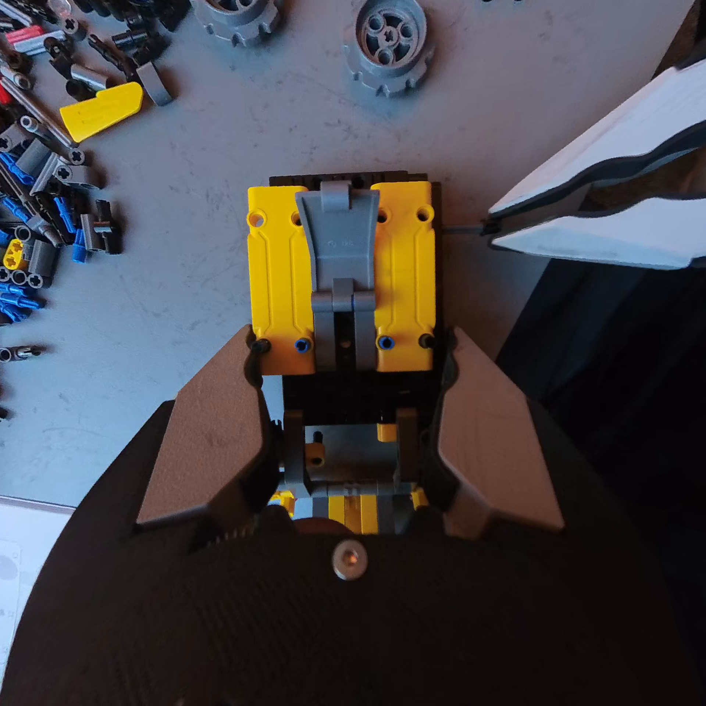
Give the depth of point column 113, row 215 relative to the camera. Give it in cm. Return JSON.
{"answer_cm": 14.5}

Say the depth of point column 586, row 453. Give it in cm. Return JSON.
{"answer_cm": 20.6}

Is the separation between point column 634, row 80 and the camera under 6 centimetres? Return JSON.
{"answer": false}

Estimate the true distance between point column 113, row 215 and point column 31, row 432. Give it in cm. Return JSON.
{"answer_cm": 12.2}

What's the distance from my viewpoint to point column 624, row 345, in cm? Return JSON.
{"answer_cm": 21.1}

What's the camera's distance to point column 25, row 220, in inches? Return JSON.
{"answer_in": 5.5}

